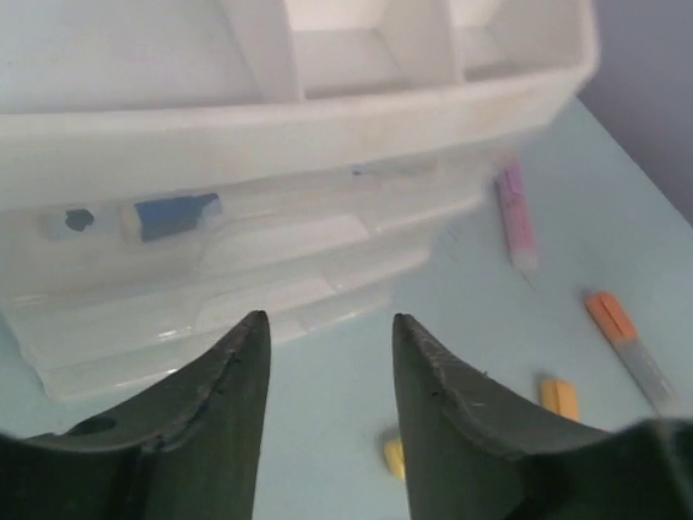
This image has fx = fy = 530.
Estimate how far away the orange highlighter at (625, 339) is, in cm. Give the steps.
True size ≈ 10.8 cm
Opposite edges: (594, 293), (671, 408)
Apparent size = √((671 − 594)² + (408 − 293)²) = 138 px
Distance from the camera = focal length × true size ÷ apparent size = 530 × 10.8 ÷ 138 = 41.5 cm
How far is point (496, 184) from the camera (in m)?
0.494
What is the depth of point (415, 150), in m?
0.191
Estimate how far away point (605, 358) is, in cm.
43.3
